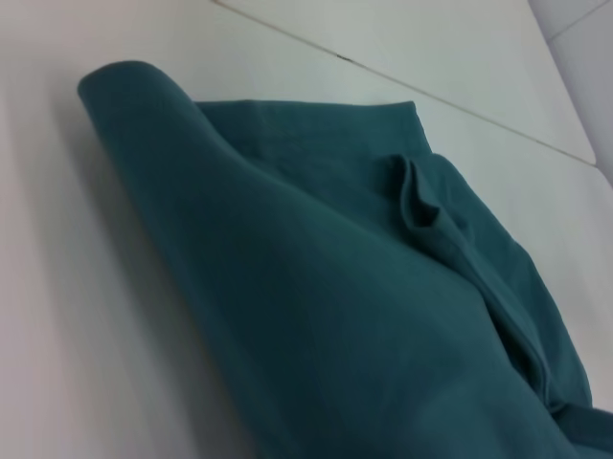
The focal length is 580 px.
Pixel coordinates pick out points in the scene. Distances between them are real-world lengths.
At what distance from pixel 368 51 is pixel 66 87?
0.237m

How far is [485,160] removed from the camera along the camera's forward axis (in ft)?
1.521

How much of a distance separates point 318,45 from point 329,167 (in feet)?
0.318

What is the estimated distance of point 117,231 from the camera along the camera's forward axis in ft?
0.691

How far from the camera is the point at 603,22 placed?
2.235 ft

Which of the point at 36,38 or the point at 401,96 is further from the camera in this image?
the point at 401,96

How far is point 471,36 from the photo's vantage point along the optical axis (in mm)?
560

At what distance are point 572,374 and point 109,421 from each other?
1.044ft

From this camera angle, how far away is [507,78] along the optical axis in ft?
1.906

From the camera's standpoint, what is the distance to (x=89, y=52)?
23.8cm

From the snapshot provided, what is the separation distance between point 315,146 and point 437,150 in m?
0.137

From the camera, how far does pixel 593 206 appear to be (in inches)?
23.64

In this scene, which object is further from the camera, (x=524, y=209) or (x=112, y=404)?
(x=524, y=209)

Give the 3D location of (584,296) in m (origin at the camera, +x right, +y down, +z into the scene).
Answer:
(0.234, 0.052, 0.484)

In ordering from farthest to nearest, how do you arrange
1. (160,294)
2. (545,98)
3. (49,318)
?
(545,98) > (160,294) > (49,318)

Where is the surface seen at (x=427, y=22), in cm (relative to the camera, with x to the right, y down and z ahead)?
(10.8, -18.0, 49.9)

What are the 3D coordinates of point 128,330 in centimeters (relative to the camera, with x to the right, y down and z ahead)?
(-5.8, 3.3, 19.8)

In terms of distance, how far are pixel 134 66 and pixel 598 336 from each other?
41.6 centimetres

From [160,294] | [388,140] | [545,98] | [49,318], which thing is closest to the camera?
[49,318]

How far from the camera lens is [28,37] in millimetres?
221

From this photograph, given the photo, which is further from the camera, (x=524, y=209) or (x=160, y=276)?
(x=524, y=209)

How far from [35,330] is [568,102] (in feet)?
2.206

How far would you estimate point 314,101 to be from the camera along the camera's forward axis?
33.4 cm
